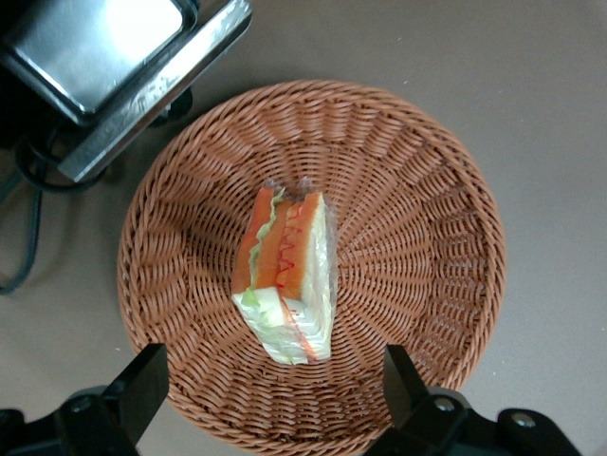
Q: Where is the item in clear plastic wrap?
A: It is inside the round wicker basket.
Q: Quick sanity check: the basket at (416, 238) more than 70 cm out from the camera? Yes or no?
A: No
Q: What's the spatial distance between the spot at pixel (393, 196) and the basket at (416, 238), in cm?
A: 4.2 cm
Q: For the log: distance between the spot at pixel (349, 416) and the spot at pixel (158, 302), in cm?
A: 18.4 cm
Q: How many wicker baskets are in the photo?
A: One
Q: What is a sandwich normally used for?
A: Eating
